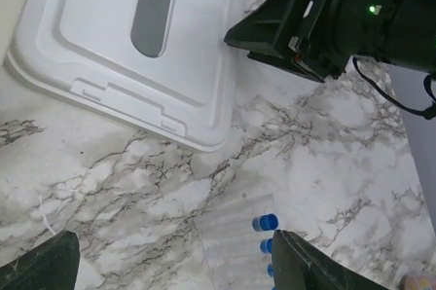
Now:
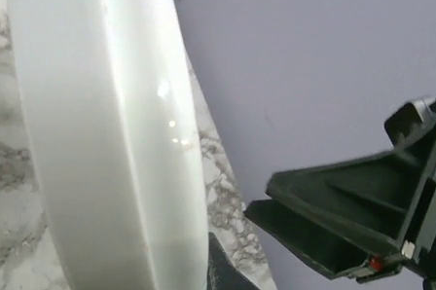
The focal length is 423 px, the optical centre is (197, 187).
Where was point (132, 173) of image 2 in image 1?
out of view
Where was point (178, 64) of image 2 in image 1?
out of view
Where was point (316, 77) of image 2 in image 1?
out of view
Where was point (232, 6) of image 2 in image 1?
out of view
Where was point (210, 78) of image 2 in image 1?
out of view
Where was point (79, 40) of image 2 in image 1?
out of view
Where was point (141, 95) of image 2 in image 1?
out of view
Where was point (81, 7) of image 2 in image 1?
out of view
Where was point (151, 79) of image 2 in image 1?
out of view
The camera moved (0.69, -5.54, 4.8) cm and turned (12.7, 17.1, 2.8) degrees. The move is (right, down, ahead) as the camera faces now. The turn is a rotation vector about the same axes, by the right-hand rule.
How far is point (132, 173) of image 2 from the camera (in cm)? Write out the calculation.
Same point in image 1: out of view, so can't triangulate
Depth ≈ 6.4 cm
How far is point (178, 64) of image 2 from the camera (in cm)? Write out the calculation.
Same point in image 1: out of view, so can't triangulate
Depth ≈ 7.0 cm
